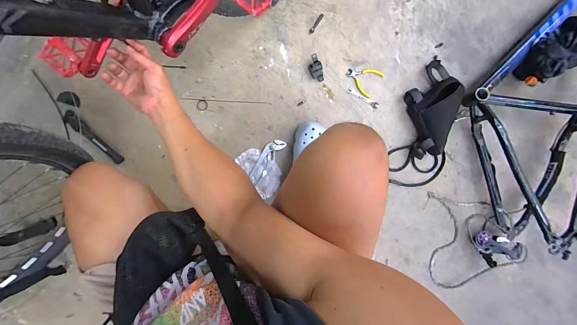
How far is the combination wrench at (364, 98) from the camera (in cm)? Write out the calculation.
Edges: (347, 90), (378, 107)
Actual size across the line of sight ≈ 11.7 cm
Apparent size = √((378 − 347)² + (107 − 90)²) = 35 px
Focal length ≈ 250 px
Distance = focal length × actual size ÷ apparent size = 250 × 11.7 ÷ 35 = 83.6 cm
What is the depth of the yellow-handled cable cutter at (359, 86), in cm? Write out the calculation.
Edges: (346, 73), (384, 76)
Actual size across the line of sight ≈ 12.8 cm
Apparent size = √((384 − 346)² + (76 − 73)²) = 38 px
Distance = focal length × actual size ÷ apparent size = 250 × 12.8 ÷ 38 = 84.2 cm
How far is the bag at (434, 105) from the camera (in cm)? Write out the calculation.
Edges: (445, 67), (415, 148)
Actual size across the line of sight ≈ 28.0 cm
Apparent size = √((445 − 415)² + (148 − 67)²) = 86 px
Distance = focal length × actual size ÷ apparent size = 250 × 28.0 ÷ 86 = 81.4 cm
